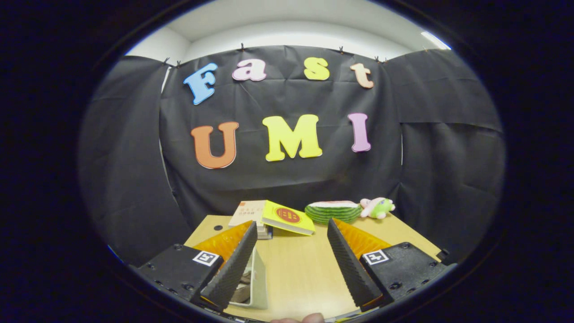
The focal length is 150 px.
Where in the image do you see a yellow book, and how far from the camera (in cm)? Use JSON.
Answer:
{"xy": [287, 217], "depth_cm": 64.8}

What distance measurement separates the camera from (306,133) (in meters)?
0.89

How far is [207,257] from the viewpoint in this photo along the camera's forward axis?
0.06 metres

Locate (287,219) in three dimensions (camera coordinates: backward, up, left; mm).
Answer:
(-632, -273, 21)

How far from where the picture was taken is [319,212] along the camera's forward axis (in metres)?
0.69

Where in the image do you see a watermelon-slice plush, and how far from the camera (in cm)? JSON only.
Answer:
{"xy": [332, 211], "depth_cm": 65.9}

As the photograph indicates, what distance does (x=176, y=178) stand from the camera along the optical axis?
0.84 meters

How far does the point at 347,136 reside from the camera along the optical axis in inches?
35.95

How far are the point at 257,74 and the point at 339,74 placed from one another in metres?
0.57

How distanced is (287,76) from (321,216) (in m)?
0.99

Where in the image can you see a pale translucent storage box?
[259, 280]

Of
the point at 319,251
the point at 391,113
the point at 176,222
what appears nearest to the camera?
the point at 319,251

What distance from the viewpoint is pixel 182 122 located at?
771 mm

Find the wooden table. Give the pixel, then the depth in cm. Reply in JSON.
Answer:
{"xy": [300, 269], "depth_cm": 40.8}

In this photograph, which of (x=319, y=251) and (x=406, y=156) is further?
(x=406, y=156)

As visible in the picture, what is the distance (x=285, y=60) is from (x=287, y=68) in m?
0.10

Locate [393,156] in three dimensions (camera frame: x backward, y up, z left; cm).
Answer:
(-96.6, 10.0, -79.7)

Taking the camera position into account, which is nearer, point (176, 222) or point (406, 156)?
point (176, 222)

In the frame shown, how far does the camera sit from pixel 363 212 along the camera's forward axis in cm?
69.2

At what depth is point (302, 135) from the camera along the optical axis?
34.96 inches

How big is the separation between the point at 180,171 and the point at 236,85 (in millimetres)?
767
